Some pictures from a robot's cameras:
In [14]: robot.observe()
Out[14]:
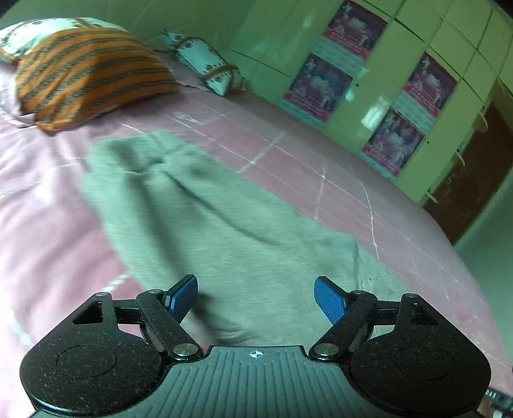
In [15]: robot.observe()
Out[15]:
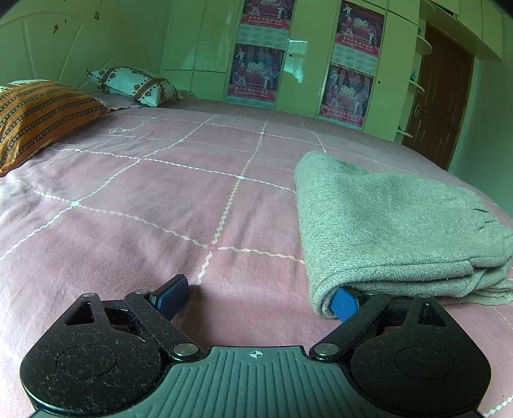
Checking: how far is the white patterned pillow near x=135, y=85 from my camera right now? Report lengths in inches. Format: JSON {"result_in": 29.0}
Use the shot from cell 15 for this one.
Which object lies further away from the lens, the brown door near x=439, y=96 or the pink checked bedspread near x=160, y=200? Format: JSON {"result": "brown door"}
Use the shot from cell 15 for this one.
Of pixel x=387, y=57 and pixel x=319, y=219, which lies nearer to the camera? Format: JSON {"result": "pixel x=319, y=219"}
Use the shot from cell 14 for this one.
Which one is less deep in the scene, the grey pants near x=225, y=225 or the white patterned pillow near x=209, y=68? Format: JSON {"result": "grey pants"}
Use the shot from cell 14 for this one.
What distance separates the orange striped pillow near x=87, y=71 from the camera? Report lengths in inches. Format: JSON {"result_in": 9.7}
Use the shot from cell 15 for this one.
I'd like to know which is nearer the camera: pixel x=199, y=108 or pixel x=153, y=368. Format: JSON {"result": "pixel x=153, y=368"}
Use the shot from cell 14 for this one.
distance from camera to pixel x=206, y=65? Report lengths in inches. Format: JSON {"result_in": 28.9}
